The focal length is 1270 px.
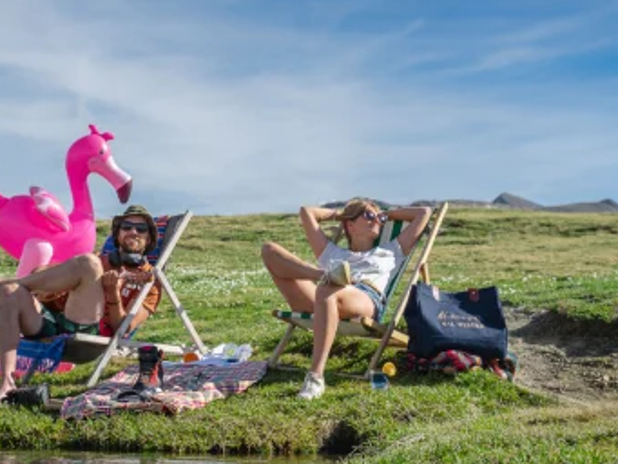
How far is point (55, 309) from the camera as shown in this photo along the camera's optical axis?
1428 centimetres

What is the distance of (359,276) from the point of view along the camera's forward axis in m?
14.2

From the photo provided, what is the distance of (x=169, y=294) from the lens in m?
14.8

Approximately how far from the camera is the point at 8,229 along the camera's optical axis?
14986 mm

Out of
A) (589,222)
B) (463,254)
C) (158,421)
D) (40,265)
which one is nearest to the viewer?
(158,421)

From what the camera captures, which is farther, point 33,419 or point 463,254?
point 463,254

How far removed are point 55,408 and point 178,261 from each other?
92.1 feet

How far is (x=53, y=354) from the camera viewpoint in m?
14.0

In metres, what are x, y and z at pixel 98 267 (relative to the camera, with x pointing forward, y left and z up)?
(13.92, 2.32, -0.39)

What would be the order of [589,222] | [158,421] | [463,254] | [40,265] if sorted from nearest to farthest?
[158,421], [40,265], [463,254], [589,222]

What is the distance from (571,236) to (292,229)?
10.8m

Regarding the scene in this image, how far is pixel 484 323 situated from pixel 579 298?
433cm

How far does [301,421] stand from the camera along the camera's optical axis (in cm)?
1219

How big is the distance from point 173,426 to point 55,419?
53.0 inches

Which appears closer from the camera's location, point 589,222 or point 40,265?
point 40,265

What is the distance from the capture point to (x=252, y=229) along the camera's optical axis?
51.4m

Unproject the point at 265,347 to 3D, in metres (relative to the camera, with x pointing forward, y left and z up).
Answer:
(16.77, 0.57, -1.52)

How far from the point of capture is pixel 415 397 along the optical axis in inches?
507

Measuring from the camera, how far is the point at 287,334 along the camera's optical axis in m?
14.7

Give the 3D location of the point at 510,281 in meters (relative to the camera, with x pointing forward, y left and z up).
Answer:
(28.95, -4.51, -1.13)

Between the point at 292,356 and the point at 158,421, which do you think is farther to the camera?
the point at 292,356

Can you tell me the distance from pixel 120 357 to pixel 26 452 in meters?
5.56

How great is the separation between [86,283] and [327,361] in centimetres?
308
